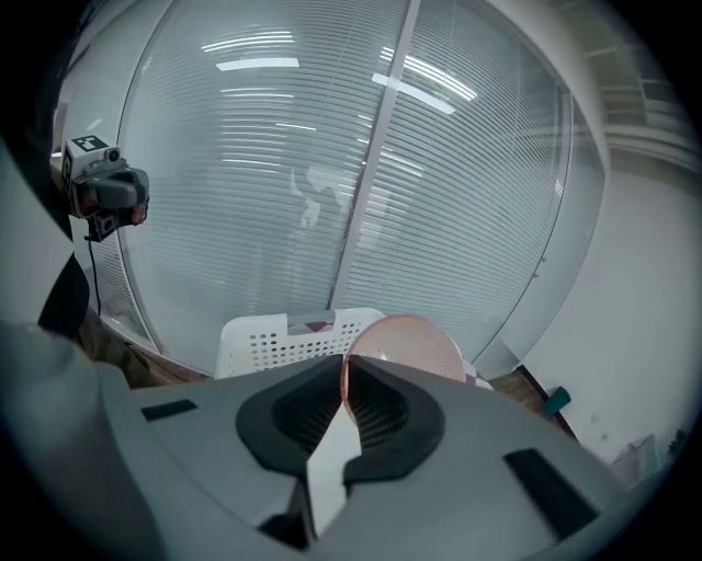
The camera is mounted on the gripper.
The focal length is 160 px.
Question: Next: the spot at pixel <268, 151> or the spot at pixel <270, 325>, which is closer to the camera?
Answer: spot at pixel <270, 325>

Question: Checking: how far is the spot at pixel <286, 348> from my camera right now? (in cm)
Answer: 25

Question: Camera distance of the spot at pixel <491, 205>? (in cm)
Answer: 49

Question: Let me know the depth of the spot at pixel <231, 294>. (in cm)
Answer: 57

